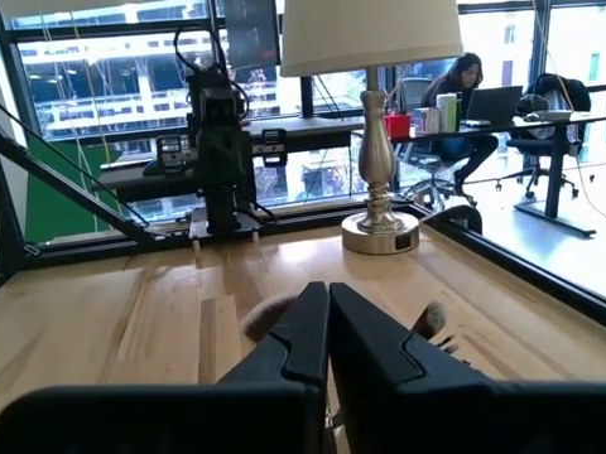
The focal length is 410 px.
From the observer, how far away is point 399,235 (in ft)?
2.088

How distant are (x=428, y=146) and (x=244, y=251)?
9.815 feet

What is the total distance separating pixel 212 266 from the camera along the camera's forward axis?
651mm

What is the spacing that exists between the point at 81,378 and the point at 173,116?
352.7cm

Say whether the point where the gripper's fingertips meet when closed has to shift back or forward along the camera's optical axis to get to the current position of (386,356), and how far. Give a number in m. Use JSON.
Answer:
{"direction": "back", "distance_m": 0.042}

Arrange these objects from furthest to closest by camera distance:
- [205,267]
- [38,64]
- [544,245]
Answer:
[38,64]
[544,245]
[205,267]

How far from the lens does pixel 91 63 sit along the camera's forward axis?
3413 mm

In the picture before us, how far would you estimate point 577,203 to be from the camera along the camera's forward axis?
3.554 m

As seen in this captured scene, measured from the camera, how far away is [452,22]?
51.1cm

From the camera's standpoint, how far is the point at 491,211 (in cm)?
363.4

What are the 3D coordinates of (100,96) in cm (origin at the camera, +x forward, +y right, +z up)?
(346.5, -173.9, 112.1)

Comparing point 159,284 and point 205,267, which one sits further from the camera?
point 205,267

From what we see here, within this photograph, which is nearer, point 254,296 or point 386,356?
point 386,356

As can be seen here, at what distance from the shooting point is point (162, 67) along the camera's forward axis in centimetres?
353.3

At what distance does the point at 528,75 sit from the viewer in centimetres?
418.5

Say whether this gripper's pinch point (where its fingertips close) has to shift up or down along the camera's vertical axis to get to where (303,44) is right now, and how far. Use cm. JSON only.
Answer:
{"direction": "up", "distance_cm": 25.5}

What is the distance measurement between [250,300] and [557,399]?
511mm

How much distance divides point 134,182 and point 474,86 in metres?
2.684

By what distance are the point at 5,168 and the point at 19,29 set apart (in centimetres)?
348.6

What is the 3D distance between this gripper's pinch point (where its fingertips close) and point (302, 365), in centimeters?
4.7

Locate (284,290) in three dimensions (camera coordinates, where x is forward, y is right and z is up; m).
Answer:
(0.550, -0.025, -0.085)

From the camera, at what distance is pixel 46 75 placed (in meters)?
3.357

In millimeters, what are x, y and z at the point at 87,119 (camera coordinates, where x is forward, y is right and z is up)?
(3472, -1853, 929)

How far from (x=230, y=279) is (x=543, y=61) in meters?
4.713

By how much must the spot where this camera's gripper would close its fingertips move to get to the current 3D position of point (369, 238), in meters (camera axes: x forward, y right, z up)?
(0.533, 0.095, 0.000)

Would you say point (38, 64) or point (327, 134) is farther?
point (38, 64)

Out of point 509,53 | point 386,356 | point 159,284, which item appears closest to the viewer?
point 386,356
